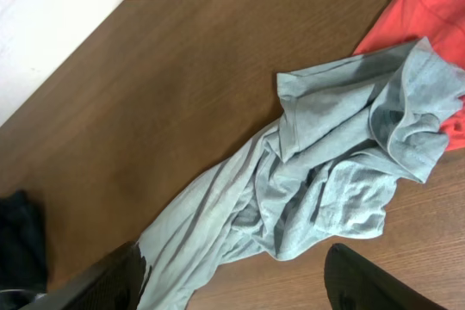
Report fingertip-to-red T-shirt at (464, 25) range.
The distance separating the red T-shirt from the fingertips is 31 cm.

